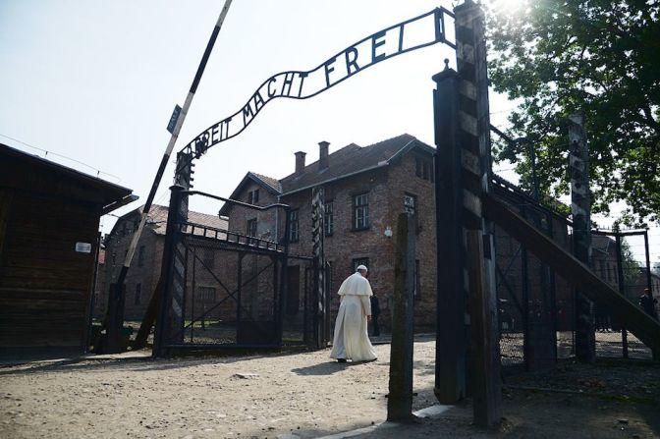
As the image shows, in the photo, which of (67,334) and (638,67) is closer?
(67,334)

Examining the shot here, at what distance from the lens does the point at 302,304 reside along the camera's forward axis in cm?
2364

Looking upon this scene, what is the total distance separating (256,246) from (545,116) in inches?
526

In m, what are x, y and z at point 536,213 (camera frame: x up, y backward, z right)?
(0.10, -7.35, 3.34)

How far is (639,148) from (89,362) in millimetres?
20330

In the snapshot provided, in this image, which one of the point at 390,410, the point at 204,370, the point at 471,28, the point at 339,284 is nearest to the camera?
the point at 390,410

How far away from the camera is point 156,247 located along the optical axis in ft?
105

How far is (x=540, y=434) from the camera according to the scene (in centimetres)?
333

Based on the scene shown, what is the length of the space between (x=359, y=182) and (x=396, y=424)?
19490mm

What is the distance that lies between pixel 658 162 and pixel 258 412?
19407 mm

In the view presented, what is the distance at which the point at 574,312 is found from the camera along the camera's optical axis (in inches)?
316

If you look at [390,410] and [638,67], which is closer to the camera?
[390,410]

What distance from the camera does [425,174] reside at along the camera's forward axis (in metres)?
23.4

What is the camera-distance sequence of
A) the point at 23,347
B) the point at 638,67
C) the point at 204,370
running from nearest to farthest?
the point at 204,370 → the point at 23,347 → the point at 638,67

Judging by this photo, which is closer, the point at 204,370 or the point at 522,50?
the point at 204,370

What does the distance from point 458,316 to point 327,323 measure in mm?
7729

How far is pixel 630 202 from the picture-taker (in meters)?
20.0

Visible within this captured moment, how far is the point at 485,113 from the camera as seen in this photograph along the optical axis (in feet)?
15.9

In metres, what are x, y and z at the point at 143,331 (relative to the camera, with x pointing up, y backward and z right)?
(-2.49, -10.12, -4.14)

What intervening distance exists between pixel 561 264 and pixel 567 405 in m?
1.75

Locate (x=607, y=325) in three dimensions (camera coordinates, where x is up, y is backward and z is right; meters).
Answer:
(-4.00, -17.19, 10.47)

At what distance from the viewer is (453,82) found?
15.0 ft

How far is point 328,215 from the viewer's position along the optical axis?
79.7 ft
